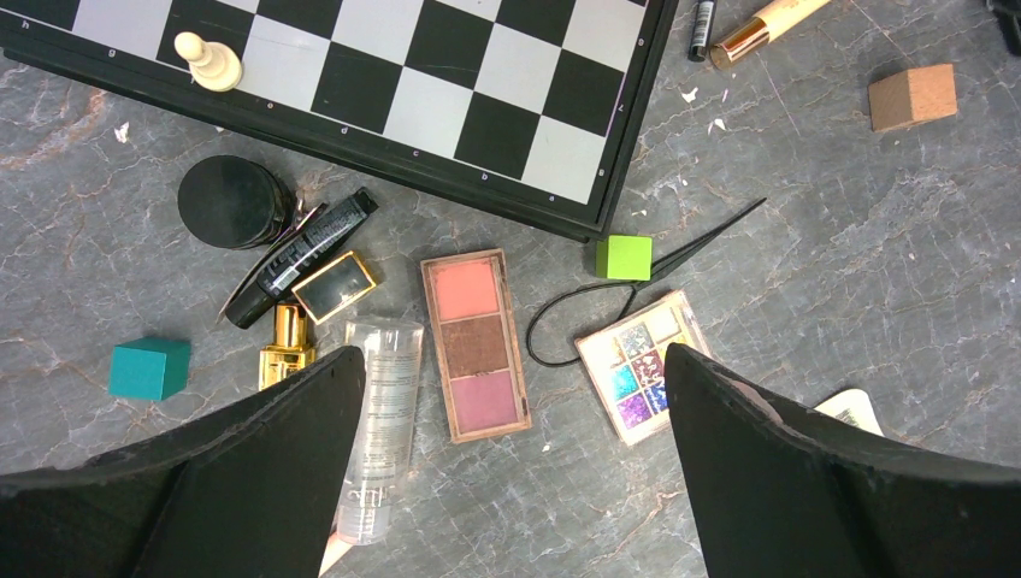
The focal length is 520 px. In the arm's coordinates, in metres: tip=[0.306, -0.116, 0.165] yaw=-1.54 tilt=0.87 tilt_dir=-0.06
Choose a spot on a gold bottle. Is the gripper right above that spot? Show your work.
Gold bottle: at (288, 354)
Going straight down, the gripper lands at: (483, 319)
Offset right in the picture: about -0.103 m
Offset up in the picture: about -0.016 m
Picture right, in the arm's axes = (cos(yaw), sin(yaw)) = (cos(-1.54), sin(-1.54)) = (0.031, -1.000)
Picture up, in the arm's axes = (-sin(yaw), cos(yaw)) = (1.000, 0.031)
Move = offset right * picture right + offset up * picture up = -0.103 * (0.031, -1.000) + (-0.016) * (1.000, 0.031) = (-0.019, 0.103) m
Goal = tip + move = (0.306, -0.116) + (-0.019, 0.103) = (0.287, -0.013) m
Distance to move = sqrt((-0.019)^2 + 0.103^2) = 0.105 m
Lined up (within 0.02 m)? 0.105 >= 0.02, so no
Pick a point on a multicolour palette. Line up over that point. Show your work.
Multicolour palette: at (625, 349)
Going straight down, the gripper lands at: (483, 319)
Offset right in the picture: about 0.083 m
Offset up in the picture: about -0.019 m
Picture right, in the arm's axes = (cos(yaw), sin(yaw)) = (cos(-1.54), sin(-1.54)) = (0.031, -1.000)
Picture up, in the arm's axes = (-sin(yaw), cos(yaw)) = (1.000, 0.031)
Move = offset right * picture right + offset up * picture up = 0.083 * (0.031, -1.000) + (-0.019) * (1.000, 0.031) = (-0.016, -0.084) m
Goal = tip + move = (0.306, -0.116) + (-0.016, -0.084) = (0.290, -0.200) m
Distance to move = sqrt((-0.016)^2 + (-0.084)^2) = 0.086 m
Already lined up (within 0.02 m)? 0.086 >= 0.02, so no
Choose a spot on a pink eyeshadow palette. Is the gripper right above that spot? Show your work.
Pink eyeshadow palette: at (466, 277)
Going straight down, the gripper lands at: (483, 319)
Offset right in the picture: about -0.010 m
Offset up in the picture: about 0.024 m
Picture right, in the arm's axes = (cos(yaw), sin(yaw)) = (cos(-1.54), sin(-1.54)) = (0.031, -1.000)
Picture up, in the arm's axes = (-sin(yaw), cos(yaw)) = (1.000, 0.031)
Move = offset right * picture right + offset up * picture up = -0.010 * (0.031, -1.000) + 0.024 * (1.000, 0.031) = (0.024, 0.011) m
Goal = tip + move = (0.306, -0.116) + (0.024, 0.011) = (0.330, -0.105) m
Distance to move = sqrt(0.024^2 + 0.011^2) = 0.026 m
Lined up (within 0.02 m)? 0.026 >= 0.02, so no
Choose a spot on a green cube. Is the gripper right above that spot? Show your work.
Green cube: at (151, 360)
Going straight down, the gripper lands at: (483, 319)
Offset right in the picture: about -0.167 m
Offset up in the picture: about -0.017 m
Picture right, in the arm's axes = (cos(yaw), sin(yaw)) = (cos(-1.54), sin(-1.54)) = (0.031, -1.000)
Picture up, in the arm's axes = (-sin(yaw), cos(yaw)) = (1.000, 0.031)
Move = offset right * picture right + offset up * picture up = -0.167 * (0.031, -1.000) + (-0.017) * (1.000, 0.031) = (-0.022, 0.166) m
Goal = tip + move = (0.306, -0.116) + (-0.022, 0.166) = (0.284, 0.050) m
Distance to move = sqrt((-0.022)^2 + 0.166^2) = 0.167 m
Lined up (within 0.02 m)? 0.167 >= 0.02, so no
